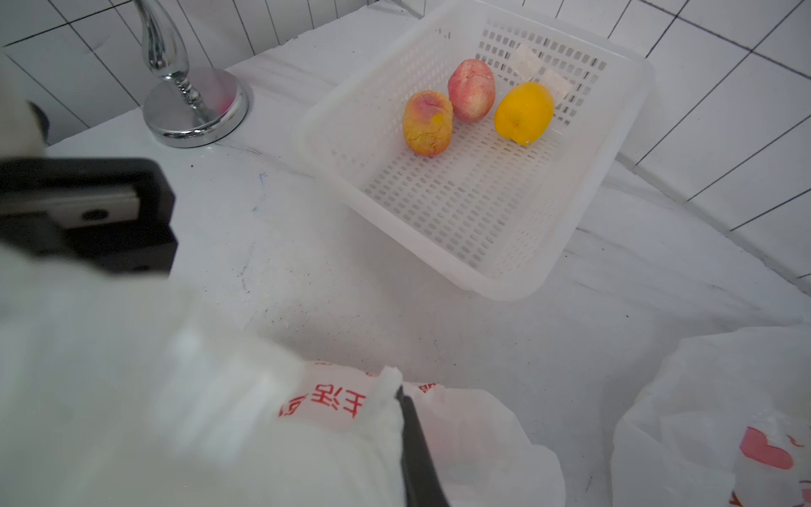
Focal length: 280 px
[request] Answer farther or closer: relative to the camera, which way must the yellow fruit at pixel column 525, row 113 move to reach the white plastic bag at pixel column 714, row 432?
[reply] closer
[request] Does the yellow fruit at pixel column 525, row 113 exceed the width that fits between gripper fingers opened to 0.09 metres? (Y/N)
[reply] N
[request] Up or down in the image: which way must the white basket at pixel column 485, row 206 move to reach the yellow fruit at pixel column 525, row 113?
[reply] up
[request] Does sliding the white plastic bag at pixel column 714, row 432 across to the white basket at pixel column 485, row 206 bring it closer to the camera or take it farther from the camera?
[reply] farther
